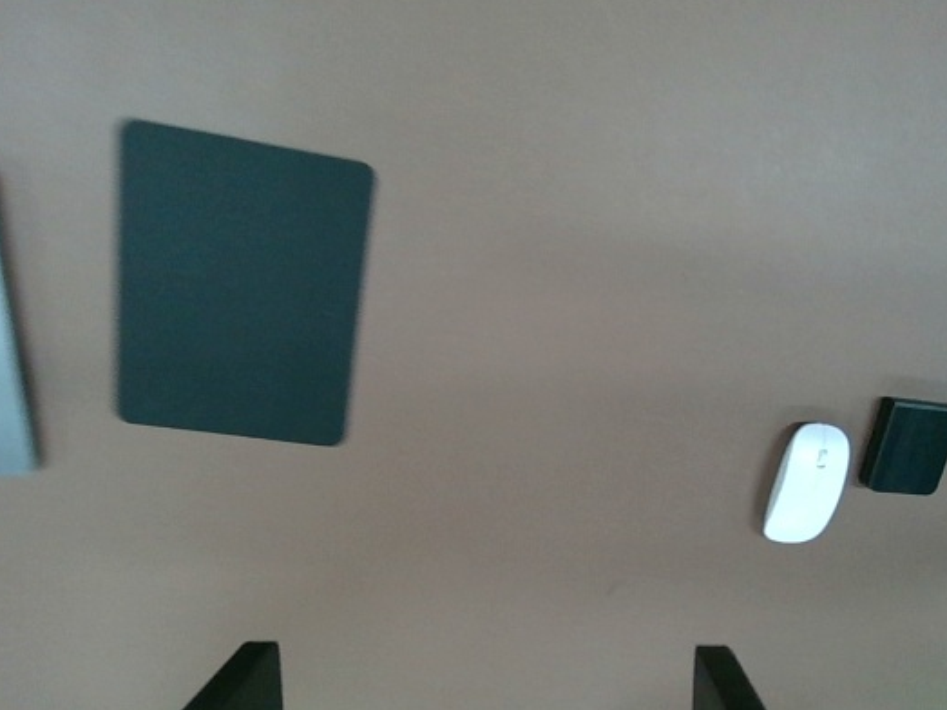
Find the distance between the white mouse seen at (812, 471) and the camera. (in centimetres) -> 59.6
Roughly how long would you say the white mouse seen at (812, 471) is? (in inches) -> 4.3
